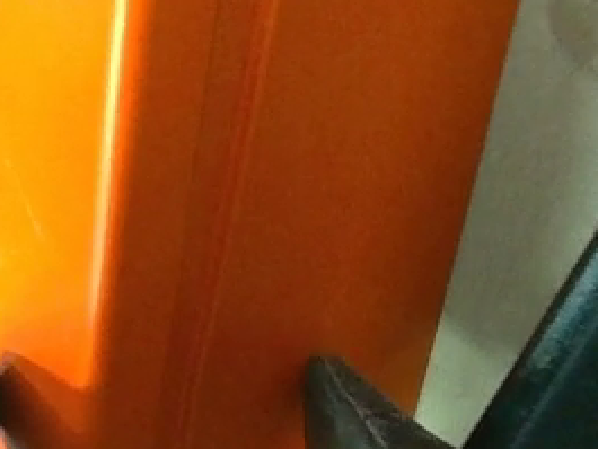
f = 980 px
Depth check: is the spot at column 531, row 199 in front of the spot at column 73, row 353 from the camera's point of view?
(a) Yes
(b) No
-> b
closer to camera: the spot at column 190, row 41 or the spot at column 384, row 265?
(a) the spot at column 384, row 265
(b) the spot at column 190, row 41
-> b
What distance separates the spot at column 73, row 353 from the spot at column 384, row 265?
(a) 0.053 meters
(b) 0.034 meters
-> a
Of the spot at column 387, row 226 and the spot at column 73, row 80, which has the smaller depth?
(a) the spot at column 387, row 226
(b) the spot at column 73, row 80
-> b
